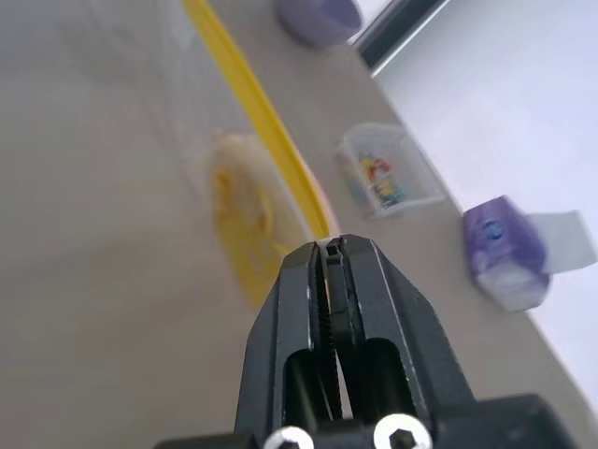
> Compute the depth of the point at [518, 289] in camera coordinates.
It's about 46.6 cm away.
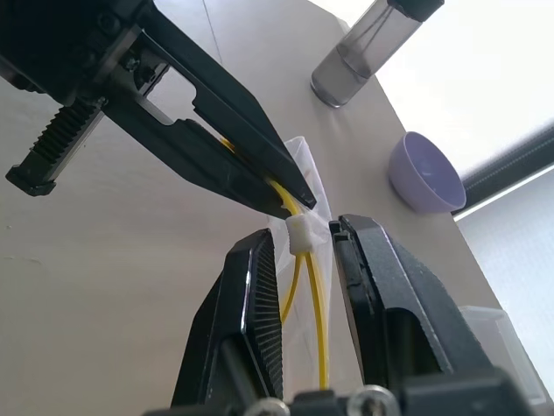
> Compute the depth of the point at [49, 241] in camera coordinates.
It's about 19.3 cm away.
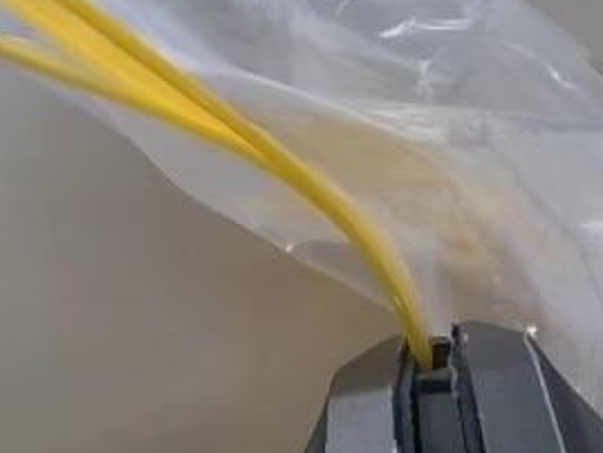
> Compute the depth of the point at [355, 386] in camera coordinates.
It's about 7.8 cm away.
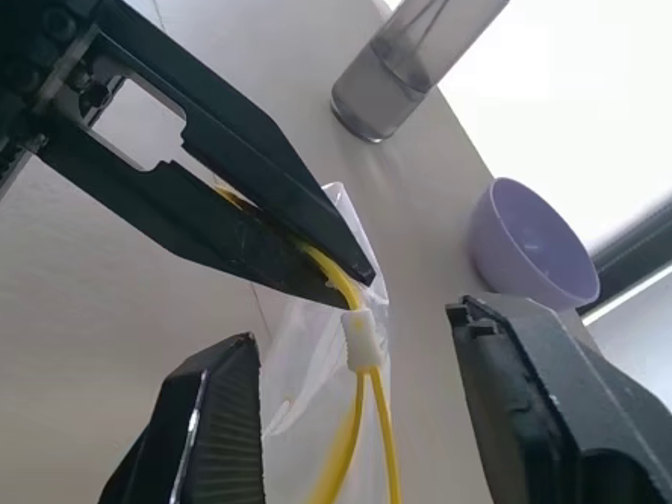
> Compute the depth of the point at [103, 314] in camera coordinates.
It's about 25.4 cm away.
